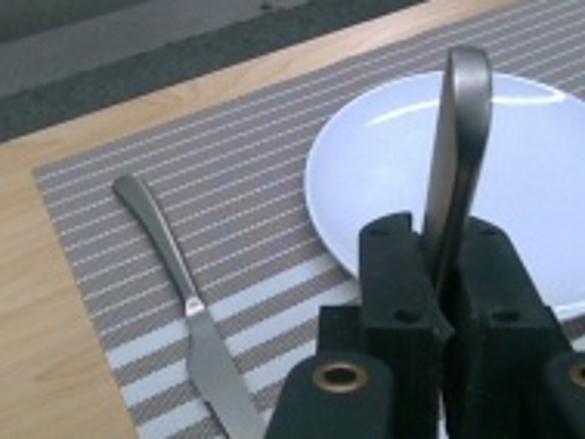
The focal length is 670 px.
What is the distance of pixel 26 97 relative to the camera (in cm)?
144.6

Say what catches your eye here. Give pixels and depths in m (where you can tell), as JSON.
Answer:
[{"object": "fork", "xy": [456, 153]}, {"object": "knife", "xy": [193, 326], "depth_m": 0.336}]

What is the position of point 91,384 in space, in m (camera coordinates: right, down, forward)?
(-0.094, 0.078, 0.325)

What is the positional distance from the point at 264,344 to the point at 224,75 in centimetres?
22.4

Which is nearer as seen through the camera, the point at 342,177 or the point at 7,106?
the point at 342,177

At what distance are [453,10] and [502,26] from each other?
4.2cm

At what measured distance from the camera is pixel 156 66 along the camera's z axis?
149.5 cm

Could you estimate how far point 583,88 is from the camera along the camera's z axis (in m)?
0.451

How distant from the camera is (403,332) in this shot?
0.076m

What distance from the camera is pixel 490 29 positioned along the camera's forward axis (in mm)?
504

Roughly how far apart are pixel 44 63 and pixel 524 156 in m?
1.339

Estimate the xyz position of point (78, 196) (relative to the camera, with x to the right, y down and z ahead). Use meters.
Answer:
(-0.124, -0.013, 0.409)

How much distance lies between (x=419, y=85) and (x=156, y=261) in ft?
0.659

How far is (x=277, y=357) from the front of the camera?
0.327 meters

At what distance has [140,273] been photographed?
368 mm

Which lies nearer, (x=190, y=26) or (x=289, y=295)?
(x=289, y=295)

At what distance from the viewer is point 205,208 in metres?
0.396

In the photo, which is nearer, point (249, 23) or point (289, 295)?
point (289, 295)
